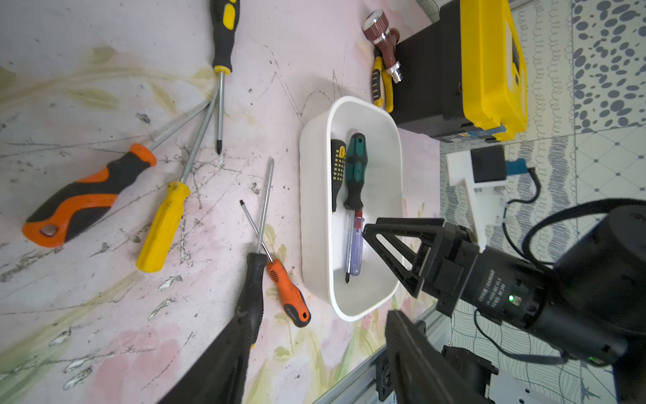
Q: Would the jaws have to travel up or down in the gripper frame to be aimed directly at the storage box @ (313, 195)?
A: down
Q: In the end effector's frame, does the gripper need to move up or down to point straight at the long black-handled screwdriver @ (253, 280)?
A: down
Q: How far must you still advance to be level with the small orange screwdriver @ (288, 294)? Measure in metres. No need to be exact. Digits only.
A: 0.12
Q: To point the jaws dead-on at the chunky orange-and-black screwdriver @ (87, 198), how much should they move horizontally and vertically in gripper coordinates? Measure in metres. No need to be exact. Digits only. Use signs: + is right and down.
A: [-0.15, -0.02]
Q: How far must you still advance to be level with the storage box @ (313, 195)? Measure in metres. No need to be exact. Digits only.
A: 0.17
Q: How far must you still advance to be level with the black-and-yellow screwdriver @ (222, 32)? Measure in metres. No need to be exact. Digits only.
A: 0.19
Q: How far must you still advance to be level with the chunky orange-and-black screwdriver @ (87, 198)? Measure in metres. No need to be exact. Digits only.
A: 0.06
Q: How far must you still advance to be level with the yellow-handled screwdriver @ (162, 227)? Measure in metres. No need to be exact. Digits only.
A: 0.09
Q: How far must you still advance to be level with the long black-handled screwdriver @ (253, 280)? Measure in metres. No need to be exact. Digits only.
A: 0.11
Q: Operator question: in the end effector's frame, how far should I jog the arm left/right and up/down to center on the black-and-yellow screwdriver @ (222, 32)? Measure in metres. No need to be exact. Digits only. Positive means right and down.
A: [-0.09, -0.12]
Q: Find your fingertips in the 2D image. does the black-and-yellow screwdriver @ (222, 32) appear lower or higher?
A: higher
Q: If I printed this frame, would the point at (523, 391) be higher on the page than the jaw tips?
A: no
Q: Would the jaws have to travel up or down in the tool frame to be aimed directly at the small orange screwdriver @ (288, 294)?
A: down
